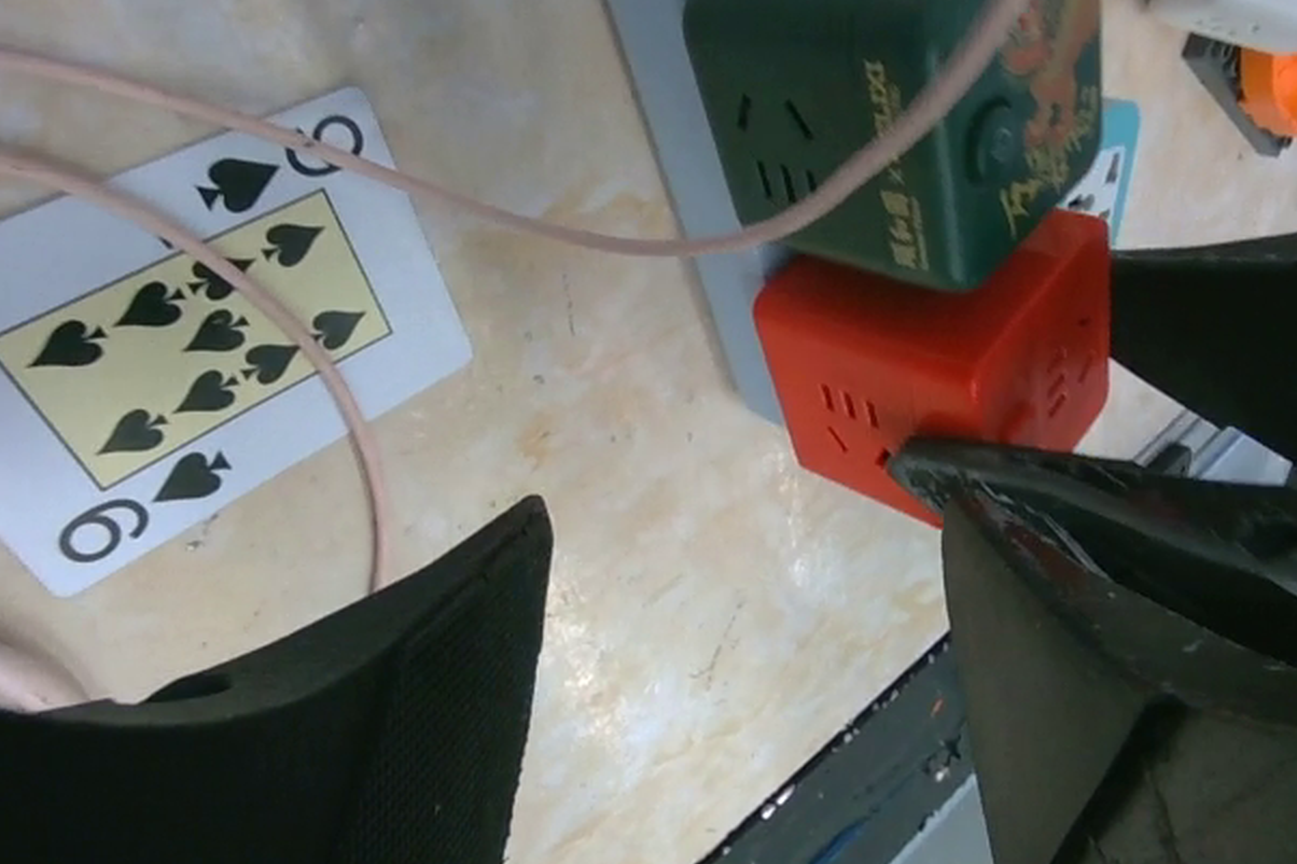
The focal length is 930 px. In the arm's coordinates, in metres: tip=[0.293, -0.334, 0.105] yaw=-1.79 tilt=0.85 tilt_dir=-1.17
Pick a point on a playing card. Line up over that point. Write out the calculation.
Playing card: at (106, 397)
Spot straight below the gripper: (483, 361)
Error right in the picture ≈ -0.069 m
Error up in the picture ≈ 0.012 m (as if seen from straight overhead; perspective puts the point's pixel below the landing spot)
Picture right, in the arm's axes = (cos(yaw), sin(yaw)) = (cos(-1.79), sin(-1.79)) = (-0.217, -0.976)
Picture up, in the arm's axes = (-sin(yaw), cos(yaw)) = (0.976, -0.217)
Move = error right × picture right + error up × picture up = -0.069 × (-0.217, -0.976) + 0.012 × (0.976, -0.217) = (0.027, 0.065) m
New position = tip + move = (0.293, -0.334) + (0.027, 0.065) = (0.320, -0.269) m
Distance to move = √(0.027² + 0.065²) = 0.070 m
Already lined up (within 0.02 m)? 0.070 ≥ 0.02, so no
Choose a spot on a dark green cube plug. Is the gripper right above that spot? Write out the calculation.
Dark green cube plug: at (828, 20)
Spot straight below the gripper: (483, 361)
Error right in the picture ≈ 0.036 m
Error up in the picture ≈ 0.072 m
Picture right, in the arm's axes = (cos(yaw), sin(yaw)) = (cos(-1.79), sin(-1.79)) = (-0.217, -0.976)
Picture up, in the arm's axes = (-sin(yaw), cos(yaw)) = (0.976, -0.217)
Move = error right × picture right + error up × picture up = 0.036 × (-0.217, -0.976) + 0.072 × (0.976, -0.217) = (0.062, -0.051) m
New position = tip + move = (0.293, -0.334) + (0.062, -0.051) = (0.355, -0.385) m
Distance to move = √(0.062² + (-0.051)²) = 0.080 m
Lined up (within 0.02 m)? 0.080 ≥ 0.02, so no
